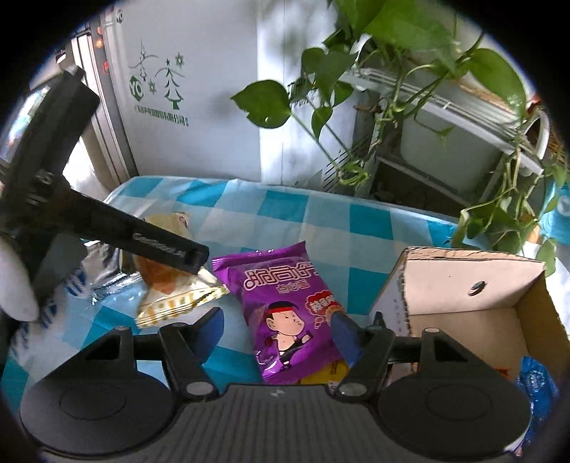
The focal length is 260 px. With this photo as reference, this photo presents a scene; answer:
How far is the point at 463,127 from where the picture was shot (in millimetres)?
176

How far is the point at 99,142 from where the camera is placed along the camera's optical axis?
1.925 ft

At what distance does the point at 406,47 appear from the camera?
0.420 ft

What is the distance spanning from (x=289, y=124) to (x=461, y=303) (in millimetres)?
292

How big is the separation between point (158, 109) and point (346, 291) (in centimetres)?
43.3

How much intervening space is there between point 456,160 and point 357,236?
306 mm

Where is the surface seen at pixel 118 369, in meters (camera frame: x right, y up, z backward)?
(-0.043, -0.034, -0.056)

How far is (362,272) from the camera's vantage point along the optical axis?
10.21 inches

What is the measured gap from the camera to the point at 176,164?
483mm

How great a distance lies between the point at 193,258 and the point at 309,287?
0.092 m

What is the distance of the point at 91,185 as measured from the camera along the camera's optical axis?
837mm

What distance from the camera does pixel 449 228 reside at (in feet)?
1.034

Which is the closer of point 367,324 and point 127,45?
point 367,324

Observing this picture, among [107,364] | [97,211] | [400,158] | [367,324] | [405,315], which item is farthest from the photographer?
[400,158]

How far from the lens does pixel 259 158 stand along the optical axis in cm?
32.7

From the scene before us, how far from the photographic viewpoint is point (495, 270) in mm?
166

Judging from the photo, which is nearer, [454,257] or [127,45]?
[454,257]

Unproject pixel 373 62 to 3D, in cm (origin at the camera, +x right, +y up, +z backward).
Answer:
(11.7, 22.0, -25.2)

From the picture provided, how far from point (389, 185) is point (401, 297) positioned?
2.020 feet

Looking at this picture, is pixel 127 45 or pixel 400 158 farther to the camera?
pixel 400 158

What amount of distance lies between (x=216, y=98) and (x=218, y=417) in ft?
1.137

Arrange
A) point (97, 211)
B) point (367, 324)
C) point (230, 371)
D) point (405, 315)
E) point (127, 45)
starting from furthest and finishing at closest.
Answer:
point (127, 45), point (367, 324), point (230, 371), point (405, 315), point (97, 211)

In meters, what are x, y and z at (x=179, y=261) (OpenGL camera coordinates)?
(-0.058, -0.011, -0.150)
